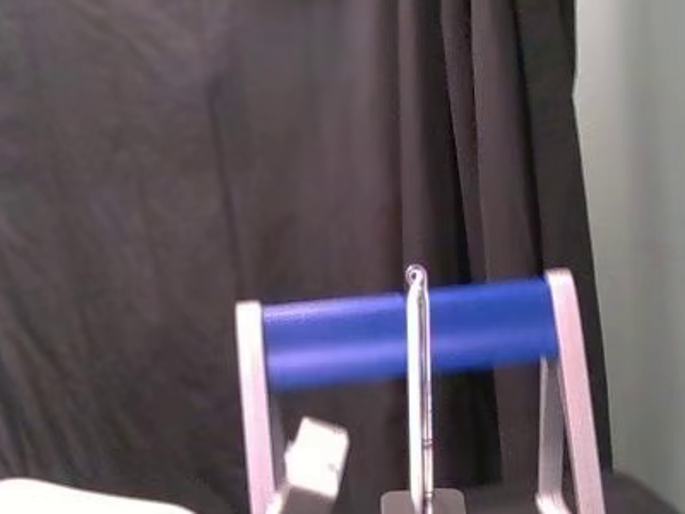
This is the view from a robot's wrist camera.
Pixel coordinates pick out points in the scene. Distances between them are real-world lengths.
- How much distance lies between point (x=315, y=201) and point (x=100, y=220), point to point? Tell me briefly.
- Around 0.45 m.
- Does point (x=586, y=2) lie beyond 3 m of the camera?
- no
- Point (x=540, y=350) or point (x=357, y=454), which one's closer? Tell me briefly.
- Point (x=540, y=350) is in front.
- Let me know the depth of point (x=89, y=377). Tell me briefly.
- Looks like 1.42 m.
- From this vantage point, how far off is point (x=315, y=201)? Tell me briefly.
- The camera is 1.26 m from point (x=315, y=201).
- Between point (x=218, y=278) and point (x=586, y=2), how far is it? Tell me briefly.
- roughly 0.89 m
- What's the depth to point (x=100, y=220)? Tell me briefly.
- About 1.37 m from the camera.
